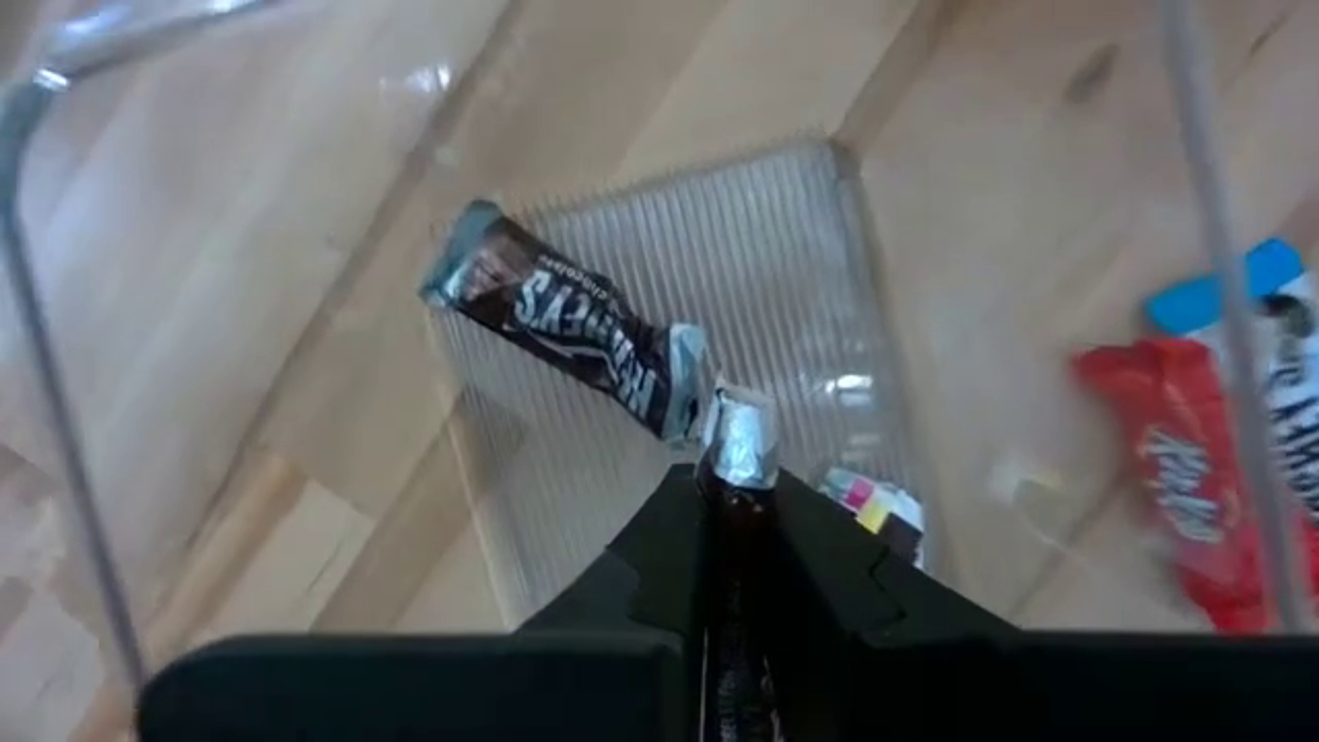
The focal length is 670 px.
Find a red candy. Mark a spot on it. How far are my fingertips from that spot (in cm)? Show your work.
Where the fingertips would meet: pixel (727, 493), depth: about 11.0 cm
Red candy: pixel (1157, 374), depth: about 15.8 cm
Forward = object depth - fingertip depth = 15.8 - 11.0 = 4.8 cm
Right of the fingertips: about 10.8 cm
Down from the fingertips: about -2.0 cm
Total distance = sqrt(forward^2 + right^2 + down^2) = sqrt(4.8^2 + 10.8^2 + (-2.0)^2) = 12.0 cm
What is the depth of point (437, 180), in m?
0.185
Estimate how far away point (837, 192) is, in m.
0.177
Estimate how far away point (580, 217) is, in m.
0.183
